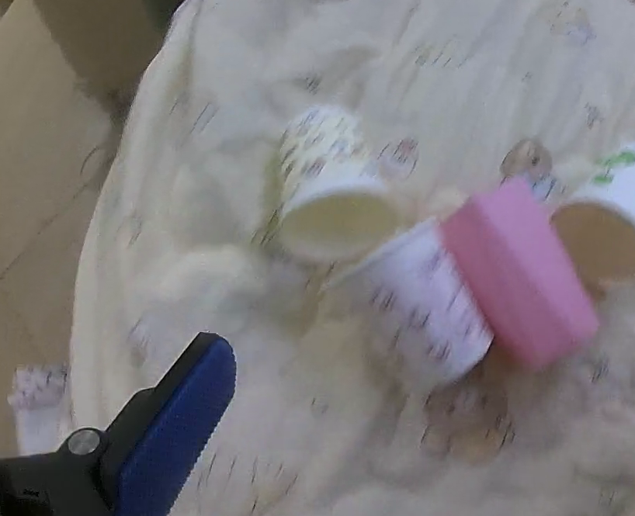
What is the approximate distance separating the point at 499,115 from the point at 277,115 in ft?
0.53

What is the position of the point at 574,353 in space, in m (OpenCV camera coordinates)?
(0.153, 0.063, 0.259)

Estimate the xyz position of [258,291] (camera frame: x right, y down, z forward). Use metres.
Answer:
(-0.036, 0.020, 0.284)

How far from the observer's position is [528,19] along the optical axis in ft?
1.16

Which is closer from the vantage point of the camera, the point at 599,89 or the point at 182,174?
the point at 182,174

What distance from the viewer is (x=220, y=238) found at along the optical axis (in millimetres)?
286

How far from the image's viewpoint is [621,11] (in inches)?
13.65

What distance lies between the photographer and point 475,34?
35.2 centimetres

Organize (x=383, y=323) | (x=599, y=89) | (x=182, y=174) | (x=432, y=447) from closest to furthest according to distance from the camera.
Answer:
(x=383, y=323) → (x=432, y=447) → (x=182, y=174) → (x=599, y=89)

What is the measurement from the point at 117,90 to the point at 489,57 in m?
0.84

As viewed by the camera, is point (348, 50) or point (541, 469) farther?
point (348, 50)

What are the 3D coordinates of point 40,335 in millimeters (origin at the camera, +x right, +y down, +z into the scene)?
(-601, 176, 892)

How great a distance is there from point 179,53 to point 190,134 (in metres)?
0.07

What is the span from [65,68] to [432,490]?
1350 millimetres

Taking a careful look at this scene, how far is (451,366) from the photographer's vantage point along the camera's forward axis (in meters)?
0.22

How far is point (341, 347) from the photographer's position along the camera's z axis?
0.904 ft

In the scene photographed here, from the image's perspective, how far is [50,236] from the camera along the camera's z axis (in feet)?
3.16

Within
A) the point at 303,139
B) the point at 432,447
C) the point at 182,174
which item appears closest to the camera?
the point at 432,447

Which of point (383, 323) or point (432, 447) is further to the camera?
point (432, 447)

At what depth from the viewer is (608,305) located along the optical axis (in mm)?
264

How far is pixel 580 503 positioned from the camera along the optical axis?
215mm

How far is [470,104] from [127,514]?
335 millimetres

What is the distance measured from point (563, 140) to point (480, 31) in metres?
0.12
